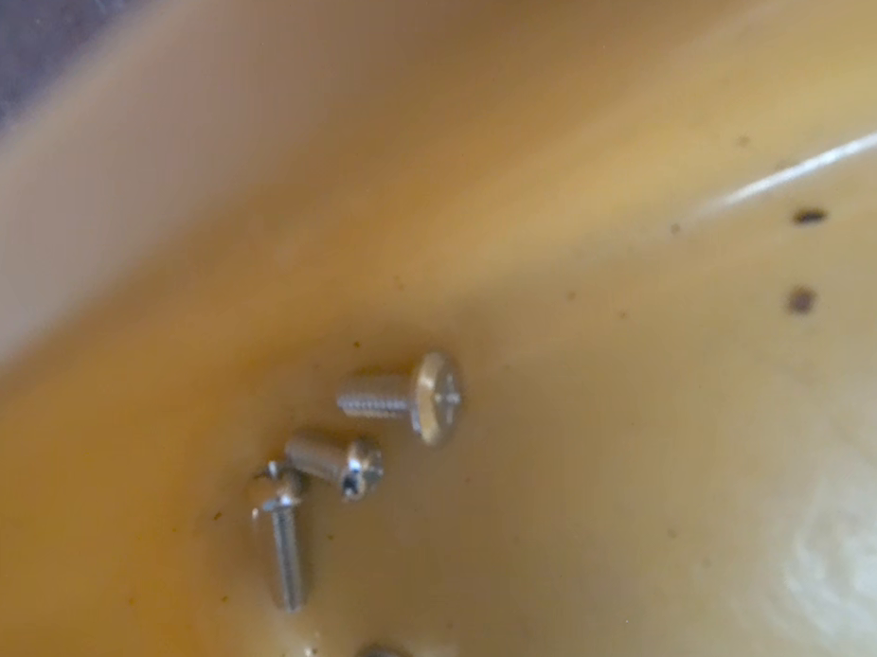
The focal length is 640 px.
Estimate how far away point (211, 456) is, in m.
0.096
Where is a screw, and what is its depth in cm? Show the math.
Position in the image: (422, 398)
Opposite edges: (370, 374), (459, 408)
Apparent size = √((459 − 370)² + (408 − 374)²) = 95 px
True size ≈ 1.3 cm
Distance = focal length × true size / apparent size = 640 × 1.3 / 95 = 8.8 cm
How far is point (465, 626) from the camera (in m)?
0.094
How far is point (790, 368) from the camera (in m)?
0.071
